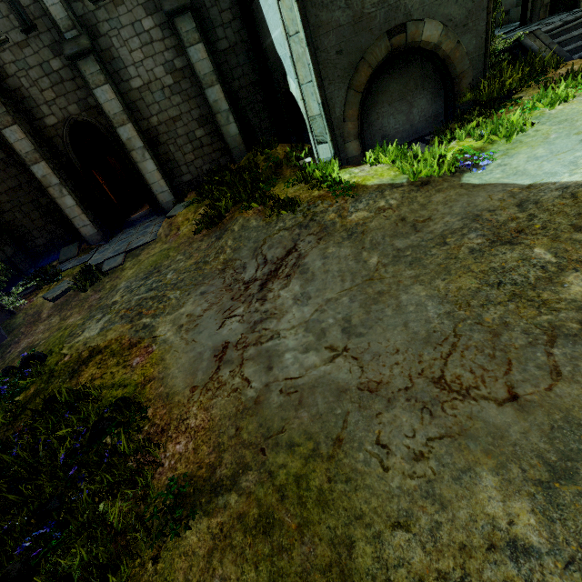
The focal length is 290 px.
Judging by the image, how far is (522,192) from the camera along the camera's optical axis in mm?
4688

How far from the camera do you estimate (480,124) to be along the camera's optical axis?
6.84 meters

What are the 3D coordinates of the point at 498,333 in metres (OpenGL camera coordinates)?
(2.21, -0.45, -3.09)

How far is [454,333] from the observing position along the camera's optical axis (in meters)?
3.27

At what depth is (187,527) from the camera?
260cm

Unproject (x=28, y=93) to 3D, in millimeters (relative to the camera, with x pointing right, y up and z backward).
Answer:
(-8572, 6462, -9508)

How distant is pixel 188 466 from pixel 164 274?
5.19 m

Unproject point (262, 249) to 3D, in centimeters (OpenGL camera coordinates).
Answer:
(-61, 88, -622)

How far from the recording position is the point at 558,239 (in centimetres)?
376

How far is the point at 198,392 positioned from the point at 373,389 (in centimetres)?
226

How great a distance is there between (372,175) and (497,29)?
10860 millimetres

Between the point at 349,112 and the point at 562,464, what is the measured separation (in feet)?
25.2

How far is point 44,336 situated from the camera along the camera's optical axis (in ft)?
24.5

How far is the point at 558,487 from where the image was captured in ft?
6.88

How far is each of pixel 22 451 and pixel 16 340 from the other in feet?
18.9

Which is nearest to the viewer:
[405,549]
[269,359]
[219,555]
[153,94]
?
[405,549]

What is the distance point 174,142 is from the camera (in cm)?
1093

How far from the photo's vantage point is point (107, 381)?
4699 millimetres

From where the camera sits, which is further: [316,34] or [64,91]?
[64,91]

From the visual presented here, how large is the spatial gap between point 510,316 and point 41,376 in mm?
7547

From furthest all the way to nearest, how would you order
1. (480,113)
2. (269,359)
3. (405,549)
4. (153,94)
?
1. (153,94)
2. (480,113)
3. (269,359)
4. (405,549)

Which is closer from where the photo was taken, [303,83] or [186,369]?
[186,369]

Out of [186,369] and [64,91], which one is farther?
[64,91]
